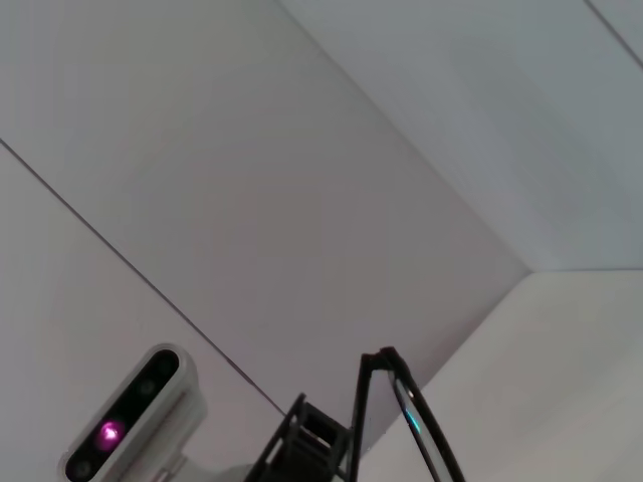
Operator: Depth to the spot at (517, 31), please.
a. 0.528 meters
b. 1.126 meters
c. 2.404 meters
Robot: a
Operator: Compute the depth of the spot at (123, 100) in camera coordinates.
a. 0.407 meters
b. 0.804 meters
Robot: b
Operator: What's the distance from my viewpoint to the spot at (205, 60)?
a. 0.183 meters
b. 0.383 meters
c. 1.684 meters
d. 0.803 meters
Robot: d
Operator: How far away from the viewer does the spot at (294, 240) sit?
a. 0.213 meters
b. 1.676 meters
c. 0.842 meters
d. 0.423 meters
Robot: c
Operator: How far into the scene is the spot at (102, 159), counting from the camera?
a. 0.813 meters
b. 1.403 meters
Robot: a
Operator: From where this photo was taken, how far away is the spot at (266, 56)?
a. 2.413 meters
b. 0.467 meters
c. 1.396 meters
d. 0.808 meters
Robot: d
